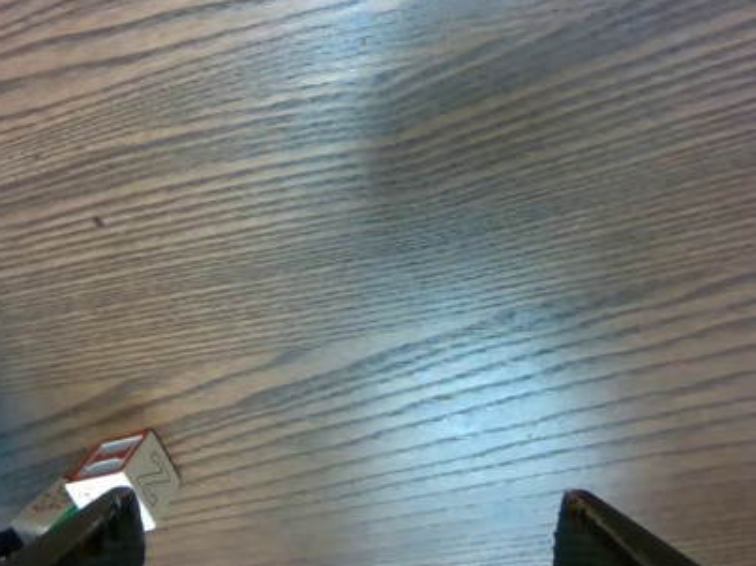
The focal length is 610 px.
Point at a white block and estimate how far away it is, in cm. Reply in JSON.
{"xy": [128, 461], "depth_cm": 25.1}
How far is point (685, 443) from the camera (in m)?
0.231
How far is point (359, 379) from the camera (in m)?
0.242
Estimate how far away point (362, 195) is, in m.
0.211
